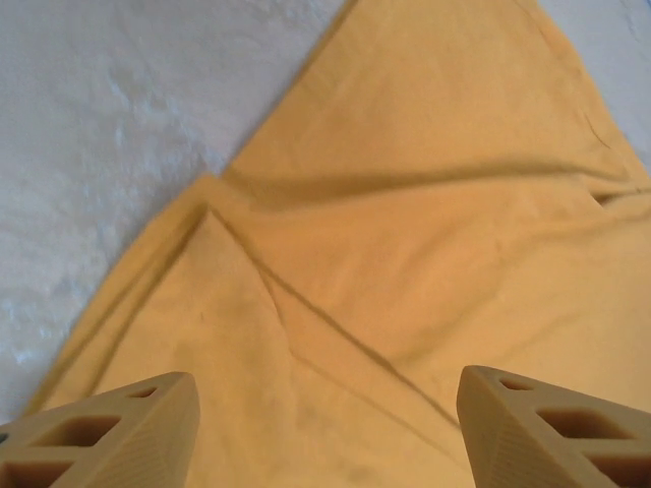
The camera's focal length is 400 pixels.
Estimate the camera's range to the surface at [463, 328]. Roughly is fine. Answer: It's about 26 centimeters away.
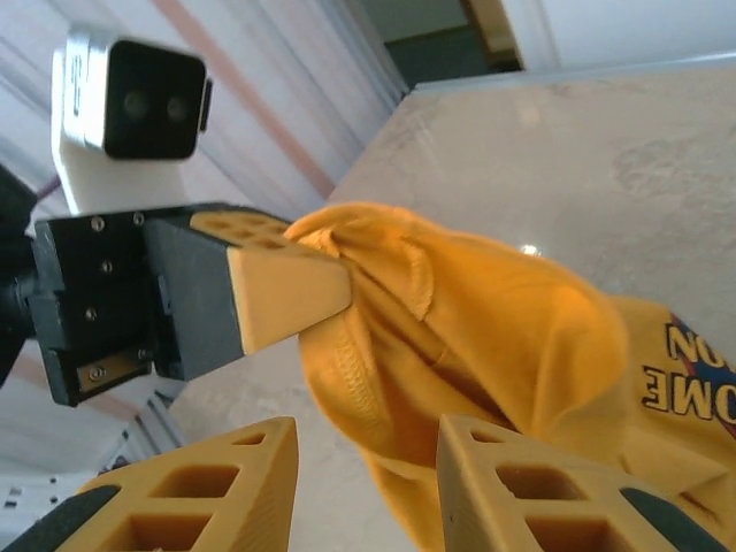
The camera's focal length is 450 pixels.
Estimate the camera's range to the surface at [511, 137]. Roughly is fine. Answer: It's about 64 centimeters away.
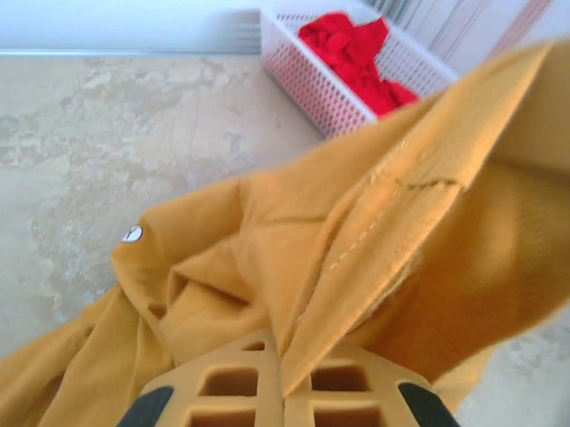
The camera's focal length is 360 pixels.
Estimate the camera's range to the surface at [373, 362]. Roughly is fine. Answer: It's about 7 centimeters away.
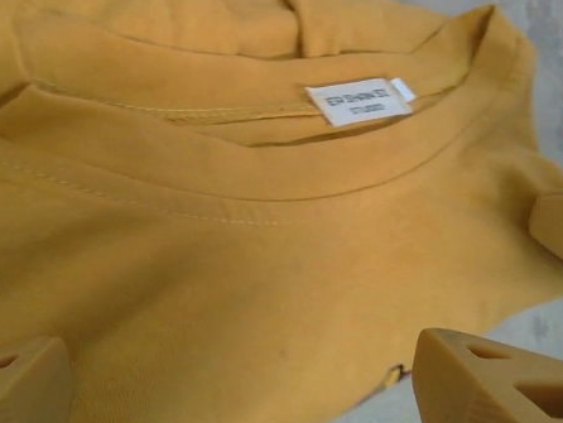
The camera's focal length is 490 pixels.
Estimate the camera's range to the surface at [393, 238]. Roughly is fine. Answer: It's about 16 centimeters away.
